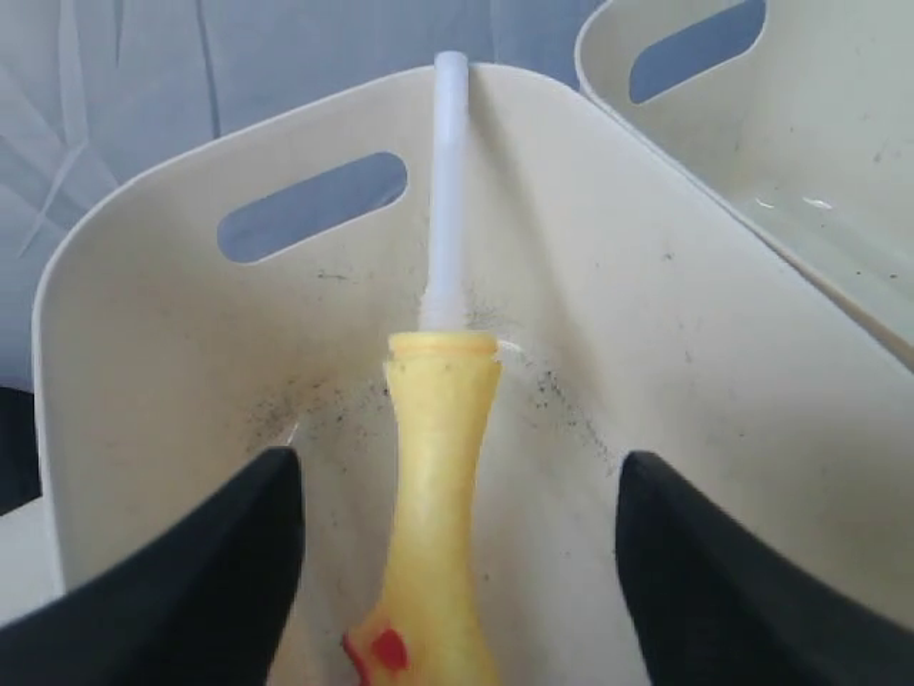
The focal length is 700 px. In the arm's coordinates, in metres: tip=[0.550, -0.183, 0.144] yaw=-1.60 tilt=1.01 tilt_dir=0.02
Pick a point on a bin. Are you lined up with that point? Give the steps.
Bin: pixel (651, 325)
Where the gripper would land if lowered vertically: below the picture
Offset right in the picture ~ 0.058 m
Offset up in the picture ~ 0.093 m
Picture right, in the arm's axes = (cos(yaw), sin(yaw)) = (cos(-1.60), sin(-1.60)) = (-0.029, -1.000)
Picture up, in the arm's axes = (-sin(yaw), cos(yaw)) = (1.000, -0.029)
Move = offset right * picture right + offset up * picture up = 0.058 * (-0.029, -1.000) + 0.093 * (1.000, -0.029) = (0.091, -0.061) m
Target = tip + move = (0.550, -0.183) + (0.091, -0.061) = (0.641, -0.244) m
Distance to move = sqrt(0.091**2 + (-0.061)**2) = 0.110 m
Lined up (within 0.02 m)? 0.110 >= 0.02, so no
